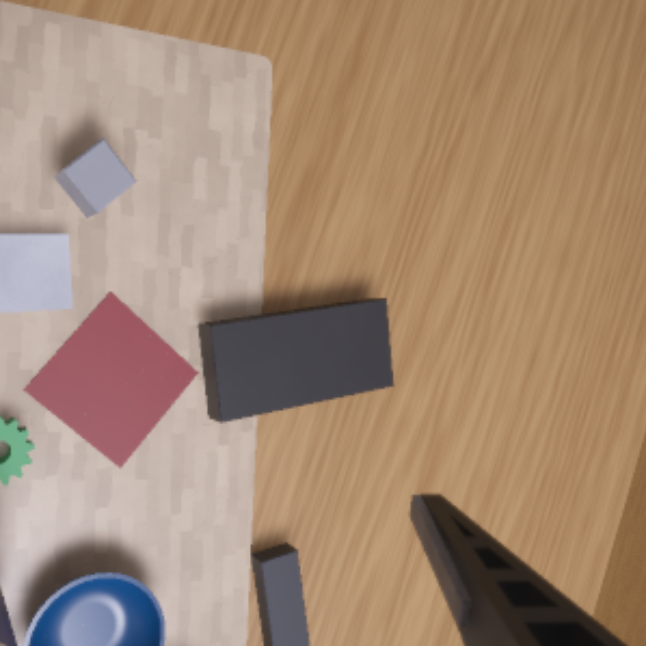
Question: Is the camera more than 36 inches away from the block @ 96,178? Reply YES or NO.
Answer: NO

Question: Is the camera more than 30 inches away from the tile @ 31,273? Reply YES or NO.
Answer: NO

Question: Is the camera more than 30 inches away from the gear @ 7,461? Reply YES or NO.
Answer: NO

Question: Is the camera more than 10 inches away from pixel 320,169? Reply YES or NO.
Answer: YES

